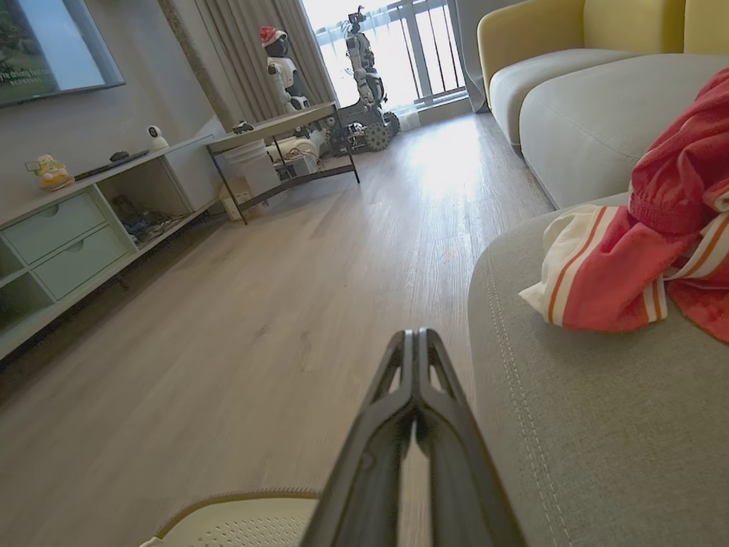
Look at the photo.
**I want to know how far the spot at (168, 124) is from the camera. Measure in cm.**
Close to 270.5 cm.

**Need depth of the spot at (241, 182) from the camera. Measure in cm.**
The camera is 240.3 cm from the spot at (241, 182).

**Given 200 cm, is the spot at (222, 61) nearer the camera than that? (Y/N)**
N

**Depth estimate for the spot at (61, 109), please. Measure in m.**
Around 2.107 m.

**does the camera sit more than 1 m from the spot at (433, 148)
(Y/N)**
Y

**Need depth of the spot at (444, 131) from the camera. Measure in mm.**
I'd say 2994 mm.

